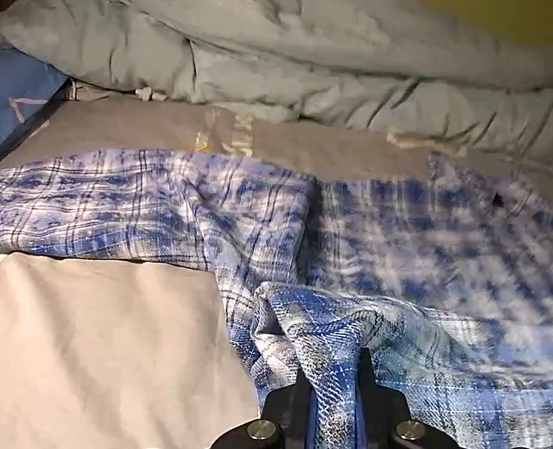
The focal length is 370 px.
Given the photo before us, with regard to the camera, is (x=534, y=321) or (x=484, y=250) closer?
(x=534, y=321)

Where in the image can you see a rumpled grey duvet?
[304,47]

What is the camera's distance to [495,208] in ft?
1.329

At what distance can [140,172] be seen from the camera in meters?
0.368

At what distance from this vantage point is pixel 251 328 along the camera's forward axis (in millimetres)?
199

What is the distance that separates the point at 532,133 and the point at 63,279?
77.7 centimetres

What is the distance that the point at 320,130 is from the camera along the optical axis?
567 mm

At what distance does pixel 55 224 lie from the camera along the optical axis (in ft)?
0.912

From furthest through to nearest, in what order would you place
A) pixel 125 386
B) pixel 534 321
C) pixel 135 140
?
pixel 135 140 → pixel 534 321 → pixel 125 386

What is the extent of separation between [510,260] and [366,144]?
0.301m

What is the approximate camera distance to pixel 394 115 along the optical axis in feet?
1.914

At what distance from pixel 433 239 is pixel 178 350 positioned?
0.253m

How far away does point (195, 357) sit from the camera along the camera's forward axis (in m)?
0.204

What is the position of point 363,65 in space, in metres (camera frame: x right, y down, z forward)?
(0.134, -0.267, 0.555)

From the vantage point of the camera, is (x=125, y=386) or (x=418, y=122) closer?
(x=125, y=386)

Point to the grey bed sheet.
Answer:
(66, 339)

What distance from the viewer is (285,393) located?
3.56 inches

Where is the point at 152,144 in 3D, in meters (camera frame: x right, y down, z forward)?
(-0.164, -0.106, 0.456)

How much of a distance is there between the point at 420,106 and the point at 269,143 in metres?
0.283
